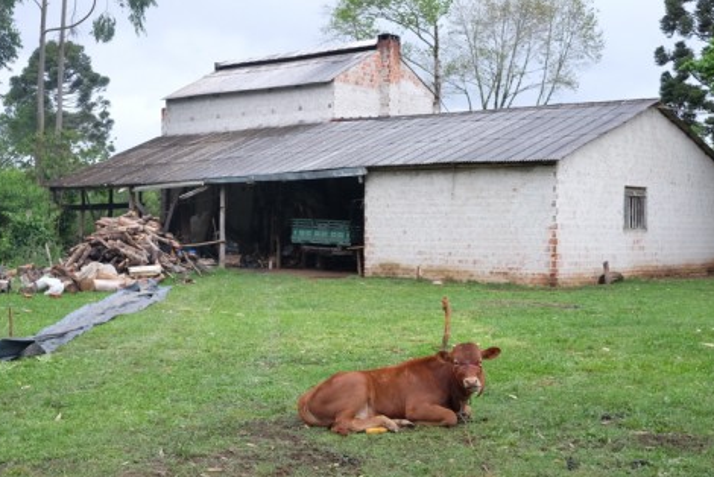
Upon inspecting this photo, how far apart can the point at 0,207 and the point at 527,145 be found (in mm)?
17994

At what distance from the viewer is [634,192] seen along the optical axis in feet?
74.6

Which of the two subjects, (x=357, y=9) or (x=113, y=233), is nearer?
(x=113, y=233)

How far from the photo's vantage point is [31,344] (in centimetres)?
1049

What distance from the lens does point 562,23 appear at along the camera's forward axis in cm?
5043

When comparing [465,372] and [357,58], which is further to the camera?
[357,58]

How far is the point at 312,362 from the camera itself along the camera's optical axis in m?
10.1

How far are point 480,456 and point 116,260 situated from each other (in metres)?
18.2

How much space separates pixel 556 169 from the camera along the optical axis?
19919 mm

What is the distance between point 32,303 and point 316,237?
387 inches

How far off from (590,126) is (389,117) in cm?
856

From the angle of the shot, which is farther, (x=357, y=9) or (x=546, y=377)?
(x=357, y=9)

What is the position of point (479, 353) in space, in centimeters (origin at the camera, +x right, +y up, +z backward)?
(92, -87, -697)

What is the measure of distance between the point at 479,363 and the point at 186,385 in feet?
10.5

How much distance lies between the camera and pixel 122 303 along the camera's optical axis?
1601 centimetres

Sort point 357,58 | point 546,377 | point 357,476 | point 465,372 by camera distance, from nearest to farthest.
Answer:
point 357,476, point 465,372, point 546,377, point 357,58

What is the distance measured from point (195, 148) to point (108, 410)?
85.1ft

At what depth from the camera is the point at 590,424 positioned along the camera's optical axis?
7.00 metres

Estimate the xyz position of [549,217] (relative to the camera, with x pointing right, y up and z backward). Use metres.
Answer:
(4.15, 0.44, -20.02)

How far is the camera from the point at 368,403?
7040mm

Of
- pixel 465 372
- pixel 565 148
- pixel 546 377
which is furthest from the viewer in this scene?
pixel 565 148

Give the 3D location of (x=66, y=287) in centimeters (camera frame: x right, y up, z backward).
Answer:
(-647, -110, -2048)

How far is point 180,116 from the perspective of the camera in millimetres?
36751
